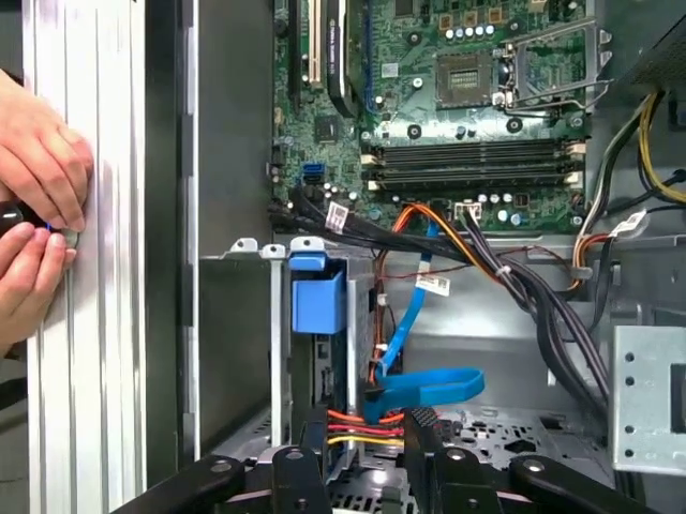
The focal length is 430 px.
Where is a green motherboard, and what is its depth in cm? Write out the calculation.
Position in the image: (424, 129)
Edges: (274, 116), (588, 116)
Size in pixels = 588 - 274 = 314 px
Real size ≈ 24.5 cm
Depth = focal length * real size / size in pixels = 430 * 24.5 / 314 = 33.6 cm
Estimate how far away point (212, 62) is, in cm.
24.2
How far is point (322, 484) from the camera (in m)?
0.095
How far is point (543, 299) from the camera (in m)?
0.251
